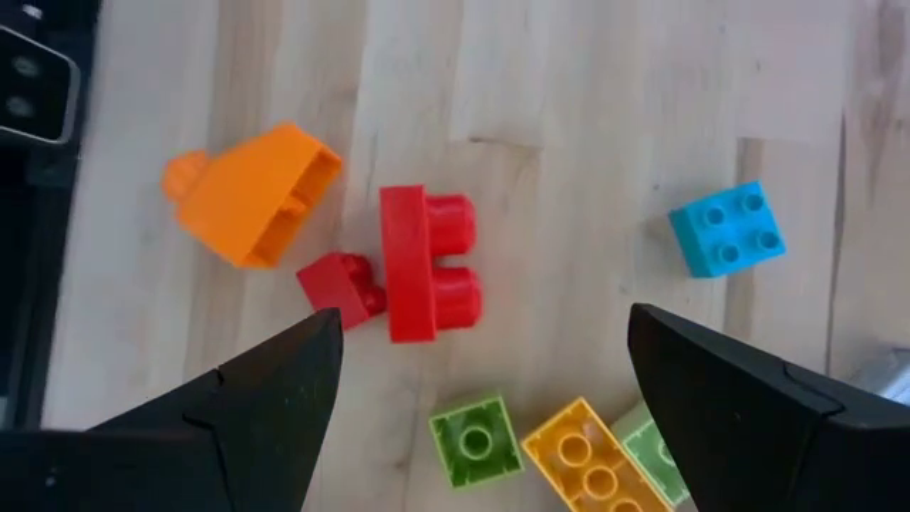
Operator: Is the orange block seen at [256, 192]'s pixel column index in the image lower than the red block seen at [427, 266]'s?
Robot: Yes
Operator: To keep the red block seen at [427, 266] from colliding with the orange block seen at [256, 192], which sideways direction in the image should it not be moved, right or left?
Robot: Left
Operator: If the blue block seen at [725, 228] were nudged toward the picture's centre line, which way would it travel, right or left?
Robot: Left
